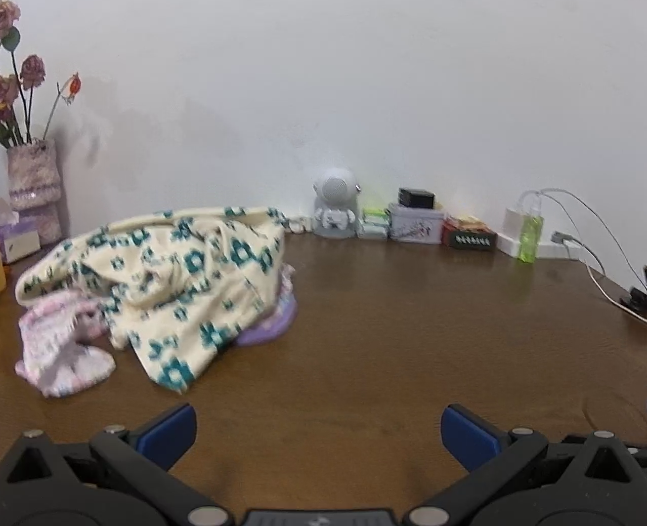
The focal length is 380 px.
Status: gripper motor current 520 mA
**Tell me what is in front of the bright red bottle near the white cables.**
The bottle near the white cables is green, not red, and only the bare tabletop is in front of it.

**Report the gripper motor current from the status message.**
520 mA

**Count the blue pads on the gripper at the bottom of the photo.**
There are two blue pads.

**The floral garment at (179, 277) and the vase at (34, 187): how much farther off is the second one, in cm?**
~26.5 centimeters

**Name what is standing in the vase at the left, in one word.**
Flowers

